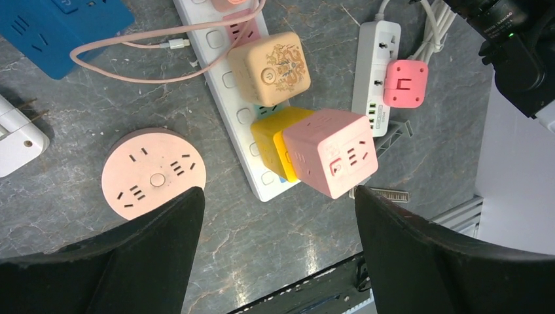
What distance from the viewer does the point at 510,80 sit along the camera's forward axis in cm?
28.8

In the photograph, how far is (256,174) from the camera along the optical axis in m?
0.344

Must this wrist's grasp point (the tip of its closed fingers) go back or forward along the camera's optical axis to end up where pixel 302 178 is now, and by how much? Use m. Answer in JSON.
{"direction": "forward", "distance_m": 0.132}

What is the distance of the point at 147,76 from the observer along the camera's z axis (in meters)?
0.288

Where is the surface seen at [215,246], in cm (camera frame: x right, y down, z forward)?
(-8.9, 11.9, 37.7)

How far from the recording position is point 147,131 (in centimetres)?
28.4

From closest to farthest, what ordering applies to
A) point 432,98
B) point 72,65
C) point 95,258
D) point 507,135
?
point 95,258 → point 72,65 → point 432,98 → point 507,135

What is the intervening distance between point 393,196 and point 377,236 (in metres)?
0.435

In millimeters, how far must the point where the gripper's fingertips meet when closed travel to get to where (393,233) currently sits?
66

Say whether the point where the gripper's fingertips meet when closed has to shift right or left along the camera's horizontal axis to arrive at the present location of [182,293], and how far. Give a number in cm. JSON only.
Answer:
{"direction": "left", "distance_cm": 4.0}

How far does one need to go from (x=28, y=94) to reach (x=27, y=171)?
72 mm

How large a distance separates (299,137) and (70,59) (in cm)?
18.4

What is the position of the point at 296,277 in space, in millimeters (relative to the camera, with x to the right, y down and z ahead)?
(24, 195, 462)

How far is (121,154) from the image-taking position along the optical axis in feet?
0.881

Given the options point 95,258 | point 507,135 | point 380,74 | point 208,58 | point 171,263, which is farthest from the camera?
point 507,135

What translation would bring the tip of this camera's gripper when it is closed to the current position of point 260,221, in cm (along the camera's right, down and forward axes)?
(-2.9, 7.1, 25.1)

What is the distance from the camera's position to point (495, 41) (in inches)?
11.96

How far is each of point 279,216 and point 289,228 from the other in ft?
0.098

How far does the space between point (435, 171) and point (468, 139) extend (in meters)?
0.115

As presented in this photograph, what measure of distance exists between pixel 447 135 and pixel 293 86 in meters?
0.432

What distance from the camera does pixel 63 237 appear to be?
28.9 cm

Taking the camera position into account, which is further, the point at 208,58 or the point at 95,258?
the point at 208,58

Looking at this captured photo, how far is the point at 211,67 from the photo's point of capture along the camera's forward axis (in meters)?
0.282

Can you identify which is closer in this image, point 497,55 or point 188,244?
point 188,244

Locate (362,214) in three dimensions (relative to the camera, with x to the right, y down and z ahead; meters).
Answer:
(0.038, 0.027, 0.134)

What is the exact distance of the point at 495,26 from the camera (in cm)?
29.7

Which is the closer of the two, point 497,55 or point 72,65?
point 72,65
